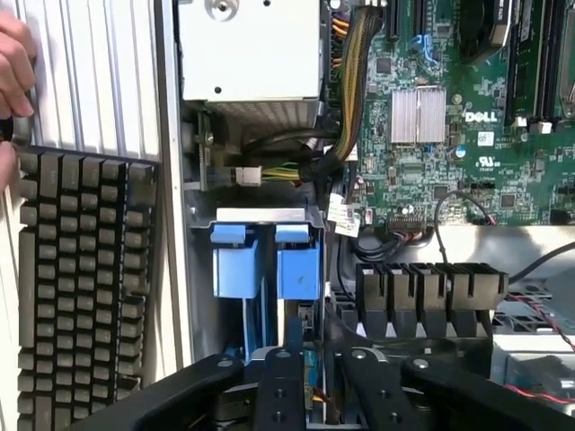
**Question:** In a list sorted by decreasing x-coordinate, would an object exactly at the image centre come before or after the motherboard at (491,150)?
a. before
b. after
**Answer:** b

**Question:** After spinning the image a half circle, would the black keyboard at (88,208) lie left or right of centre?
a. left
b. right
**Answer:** b

